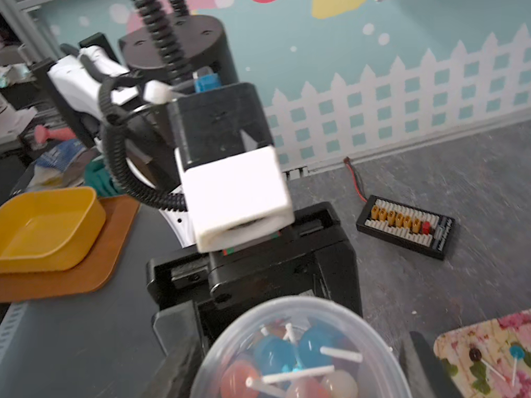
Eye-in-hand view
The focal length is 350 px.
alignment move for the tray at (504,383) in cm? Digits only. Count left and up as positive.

(-24.3, -30.1)

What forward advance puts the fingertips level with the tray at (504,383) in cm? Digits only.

19.7

